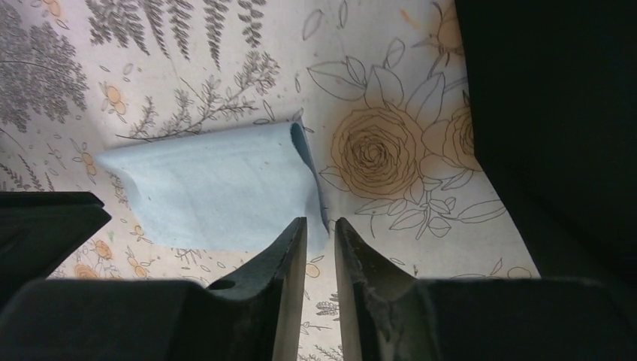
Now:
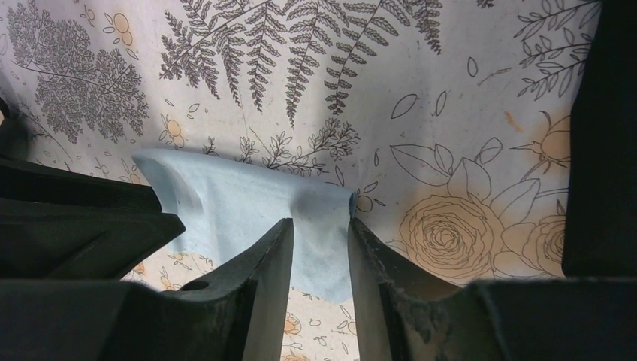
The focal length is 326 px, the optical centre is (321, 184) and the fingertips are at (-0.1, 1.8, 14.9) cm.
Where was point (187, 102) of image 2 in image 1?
[121, 65]
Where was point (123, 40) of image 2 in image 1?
[51, 12]
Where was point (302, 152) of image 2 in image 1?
[231, 93]
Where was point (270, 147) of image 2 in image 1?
[203, 95]
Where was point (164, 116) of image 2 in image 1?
[103, 84]
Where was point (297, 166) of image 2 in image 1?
[229, 109]
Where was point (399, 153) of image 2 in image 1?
[316, 73]
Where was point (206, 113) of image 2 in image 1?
[139, 72]
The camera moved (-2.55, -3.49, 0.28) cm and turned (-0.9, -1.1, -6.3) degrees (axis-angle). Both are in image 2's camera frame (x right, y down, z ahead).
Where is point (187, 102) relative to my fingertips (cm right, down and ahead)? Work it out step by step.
Match in image 1: (121, 65)
Lens distortion: small
Without the rotation = (121, 65) rotated by (0.9, 1.1, 6.3) degrees = (143, 40)
Shift in y = 40 − 102 = -62 px
Pixels from centre = 40 − 184 = -144 px
Depth = (focal length × move down − pixels from centre × move ahead) / shift = (326 × (-3.49) − (-144) × 0.28) / (-62) = (-1137.74 − (-40.32)) / (-62) = -1097.42 / (-62) = 17.7 cm
Right of the camera = (x − centre x) × depth / focal length = (187 − 321) × 17.7 / 326 = -7.3 cm
Down from the camera = (y − centre y) × depth / focal length = (102 − 184) × 17.7 / 326 = -4.5 cm
Offset = (right, down, depth) − fingertips = (-7.3, -4.5, 17.7) − (-0.1, 1.8, 14.9) = (-7.2, -6.3, 2.8) cm
Between the fingers? no
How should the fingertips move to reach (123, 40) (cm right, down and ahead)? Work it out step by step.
Match in image 1: (51, 12)
Lens distortion: small
Without the rotation = (51, 12) rotated by (0.9, 1.1, 6.3) degrees = (80, -20)
Shift in y = -20 − 40 = -60 px
Pixels from centre = -20 − 184 = -204 px
Depth = (focal length × move down − pixels from centre × move ahead) / shift = (326 × (-3.49) − (-204) × 0.28) / (-60) = (-1137.74 − (-57.12)) / (-60) = -1080.62 / (-60) = 18.0 cm
Right of the camera ≈ -11.1 cm
Down from the camera ≈ -8.0 cm
Offset = (right, down, depth) − fingertips = (-11.1, -8.0, 18.0) − (-0.1, 1.8, 14.9) = (-11.0, -9.8, 3.1) cm
Between the fingers? no
